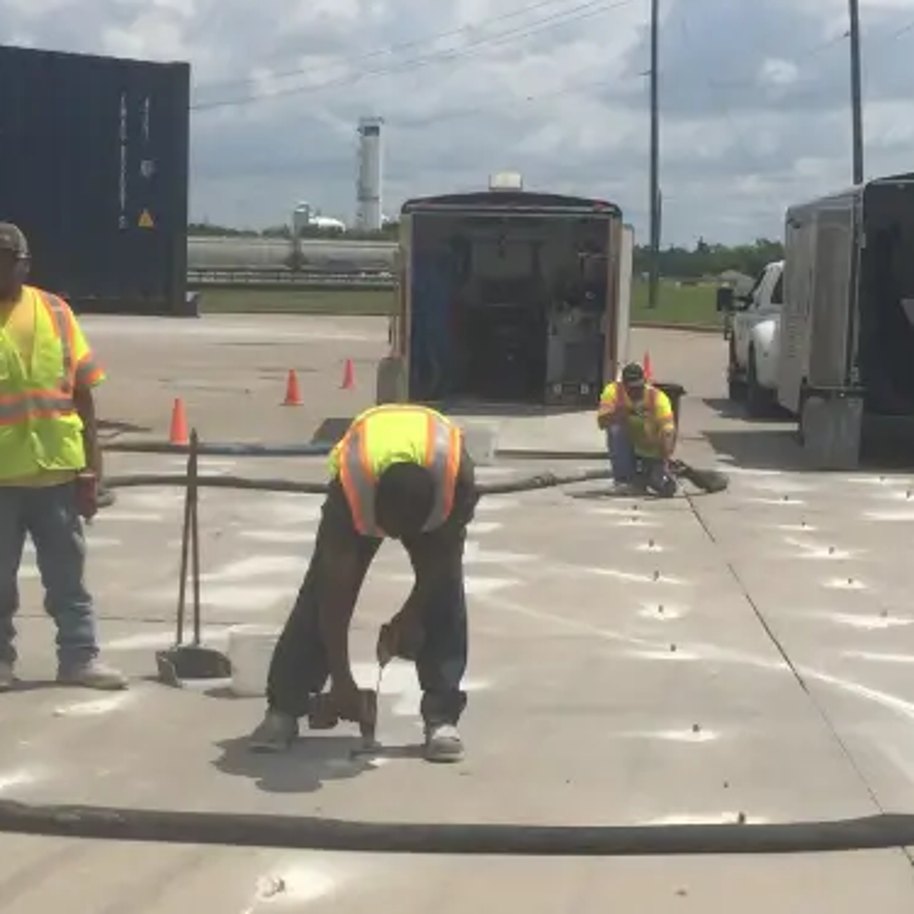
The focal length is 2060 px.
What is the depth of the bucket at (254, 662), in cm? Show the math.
Edge pixels: (251, 626), (251, 697)
Physical size ≈ 27.0 cm
Size in pixels = 697 − 626 = 71 px
Depth = focal length × physical size / size in pixels = 2060 × 27.0 / 71 = 783.4 cm
